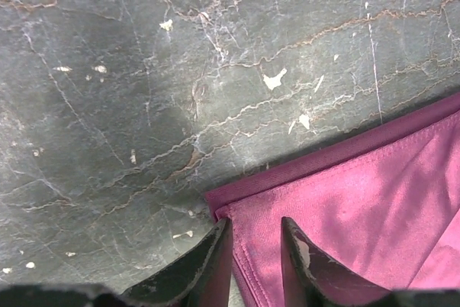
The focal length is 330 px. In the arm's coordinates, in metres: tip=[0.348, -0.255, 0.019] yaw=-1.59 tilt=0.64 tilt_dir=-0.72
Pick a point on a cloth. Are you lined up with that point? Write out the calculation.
Cloth: at (403, 198)
Going straight down, the gripper lands at: (248, 218)
Gap right in the image ≈ 0.102 m
Gap up in the image ≈ -0.012 m (as if seen from straight overhead; perspective puts the point's pixel above the landing spot)
Image right, in the arm's axes = (cos(yaw), sin(yaw)) = (cos(-1.59), sin(-1.59)) = (-0.019, -1.000)
Image up, in the arm's axes = (-sin(yaw), cos(yaw)) = (1.000, -0.019)
Move = gap right * image right + gap up * image up = 0.102 * (-0.019, -1.000) + (-0.012) * (1.000, -0.019) = (-0.014, -0.102) m
New position = tip + move = (0.348, -0.255) + (-0.014, -0.102) = (0.334, -0.357) m
Distance to move = sqrt((-0.014)^2 + (-0.102)^2) = 0.103 m
Lined up (within 0.02 m)? 0.103 >= 0.02, so no
